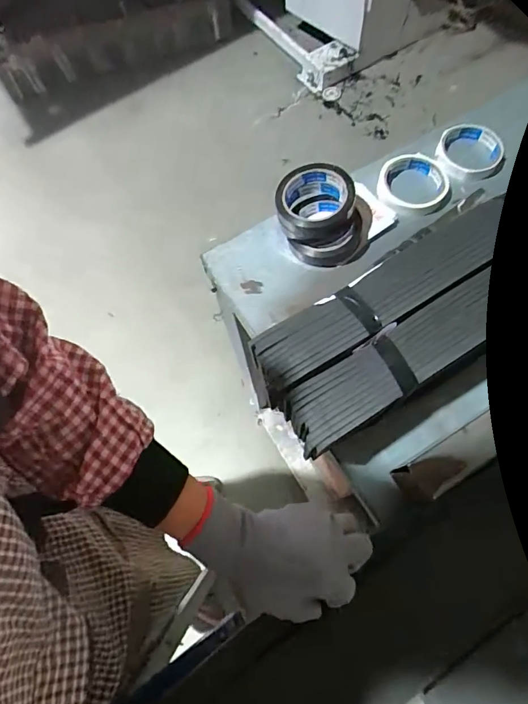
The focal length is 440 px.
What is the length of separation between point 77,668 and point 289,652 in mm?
208

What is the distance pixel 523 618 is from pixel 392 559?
113 millimetres

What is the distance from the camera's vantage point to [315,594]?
0.354 m

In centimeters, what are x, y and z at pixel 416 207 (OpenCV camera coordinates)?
(20.5, -19.4, 59.6)

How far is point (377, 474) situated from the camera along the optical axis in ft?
1.604

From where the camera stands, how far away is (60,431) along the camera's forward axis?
0.304 metres

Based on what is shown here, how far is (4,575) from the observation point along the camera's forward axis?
8.83 inches

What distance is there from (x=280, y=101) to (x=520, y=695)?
197.7cm

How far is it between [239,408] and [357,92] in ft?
4.549

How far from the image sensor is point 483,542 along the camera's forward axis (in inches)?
16.08

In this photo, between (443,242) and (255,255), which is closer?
(443,242)

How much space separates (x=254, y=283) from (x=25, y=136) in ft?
6.714

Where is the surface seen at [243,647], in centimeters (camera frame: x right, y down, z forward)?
(-2.0, 28.1, 42.2)

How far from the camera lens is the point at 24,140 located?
208.4 cm

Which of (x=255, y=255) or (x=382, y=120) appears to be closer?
(x=255, y=255)

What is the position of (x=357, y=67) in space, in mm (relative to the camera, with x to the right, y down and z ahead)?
(380, -1153, 1795)

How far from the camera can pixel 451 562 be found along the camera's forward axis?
1.353ft

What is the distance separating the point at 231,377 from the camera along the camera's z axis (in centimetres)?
138.7

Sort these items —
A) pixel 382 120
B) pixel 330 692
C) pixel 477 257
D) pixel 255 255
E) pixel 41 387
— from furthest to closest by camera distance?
pixel 382 120 > pixel 255 255 > pixel 477 257 > pixel 330 692 > pixel 41 387

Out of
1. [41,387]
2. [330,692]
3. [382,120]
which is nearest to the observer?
[41,387]

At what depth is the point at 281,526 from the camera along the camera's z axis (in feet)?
1.236

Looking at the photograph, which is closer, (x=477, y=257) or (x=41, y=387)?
(x=41, y=387)

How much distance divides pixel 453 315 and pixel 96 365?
329mm
